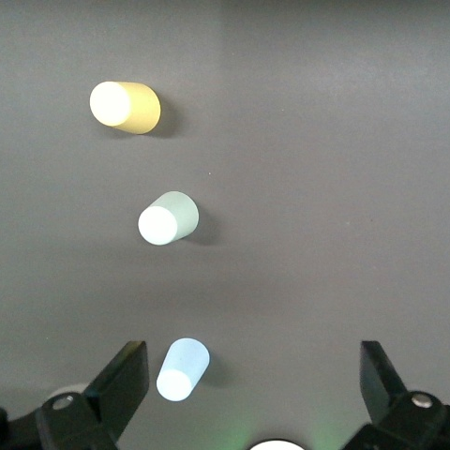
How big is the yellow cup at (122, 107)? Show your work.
Physical size ~ 10.0 cm
Edges: (90, 107), (159, 107)
Size in the image = 159 - 90 = 69 px
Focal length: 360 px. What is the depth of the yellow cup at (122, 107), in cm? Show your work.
Depth = focal length * physical size / size in the image = 360 * 10.0 / 69 = 52.2 cm
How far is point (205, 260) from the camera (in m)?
0.61
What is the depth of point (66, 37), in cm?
54.2
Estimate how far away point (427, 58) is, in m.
0.52
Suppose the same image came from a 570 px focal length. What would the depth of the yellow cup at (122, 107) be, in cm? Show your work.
Depth = focal length * physical size / size in the image = 570 * 10.0 / 69 = 82.6 cm
